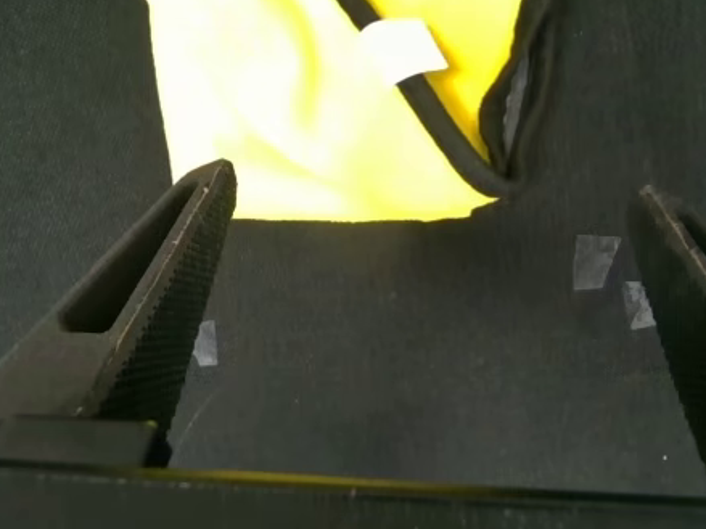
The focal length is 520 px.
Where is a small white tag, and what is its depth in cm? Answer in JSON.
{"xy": [398, 41], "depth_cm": 18.5}
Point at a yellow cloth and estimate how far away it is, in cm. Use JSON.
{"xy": [280, 105], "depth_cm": 18.6}
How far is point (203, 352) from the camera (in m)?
0.27
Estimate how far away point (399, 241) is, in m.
0.25
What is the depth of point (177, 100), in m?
0.20
